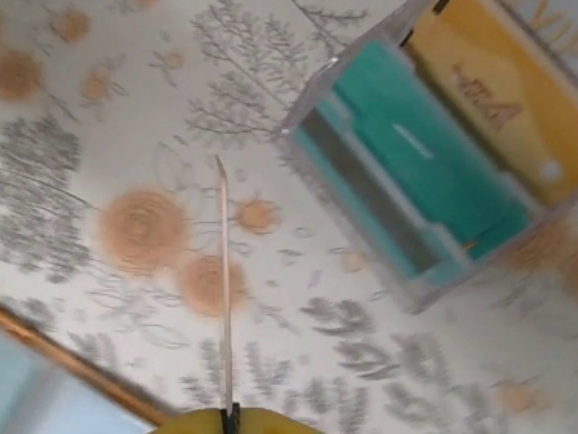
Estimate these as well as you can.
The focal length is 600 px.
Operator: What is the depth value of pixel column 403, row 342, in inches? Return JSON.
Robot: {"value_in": 11}
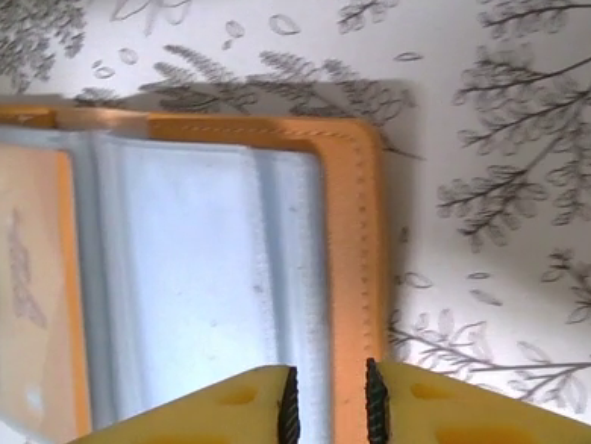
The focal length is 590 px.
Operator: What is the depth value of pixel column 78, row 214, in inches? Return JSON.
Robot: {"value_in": 6}
